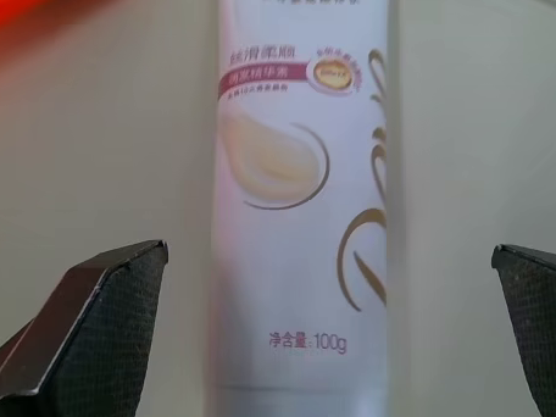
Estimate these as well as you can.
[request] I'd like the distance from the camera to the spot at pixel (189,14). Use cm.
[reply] It's 17.1 cm away.
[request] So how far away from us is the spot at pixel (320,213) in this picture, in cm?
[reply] I'd estimate 12.2 cm.
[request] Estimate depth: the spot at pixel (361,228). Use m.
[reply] Depth: 0.123 m.
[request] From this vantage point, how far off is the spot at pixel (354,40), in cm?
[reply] It's 14.9 cm away.
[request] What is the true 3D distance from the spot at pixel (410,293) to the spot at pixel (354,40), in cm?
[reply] 7.8 cm
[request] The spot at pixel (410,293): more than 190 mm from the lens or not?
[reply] No.
